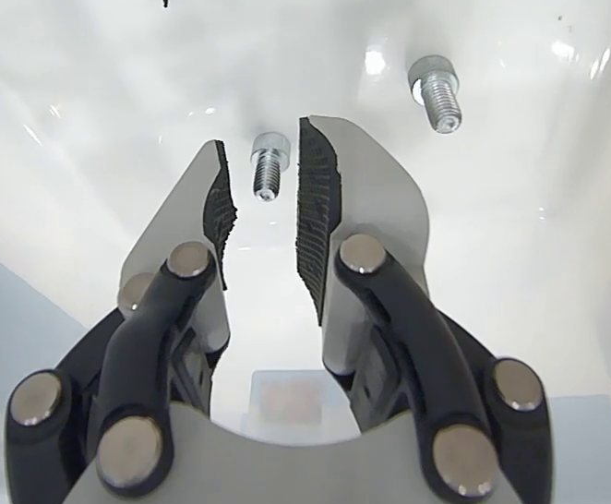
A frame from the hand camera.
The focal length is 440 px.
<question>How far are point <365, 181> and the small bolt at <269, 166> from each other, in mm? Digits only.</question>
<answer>43</answer>
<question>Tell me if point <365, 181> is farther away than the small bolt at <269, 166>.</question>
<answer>No.</answer>
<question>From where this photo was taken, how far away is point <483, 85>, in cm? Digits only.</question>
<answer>11.9</answer>
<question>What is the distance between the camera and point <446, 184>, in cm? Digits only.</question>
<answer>15.5</answer>
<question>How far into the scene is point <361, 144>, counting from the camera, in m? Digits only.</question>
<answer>0.107</answer>
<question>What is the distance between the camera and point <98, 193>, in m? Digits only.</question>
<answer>0.167</answer>
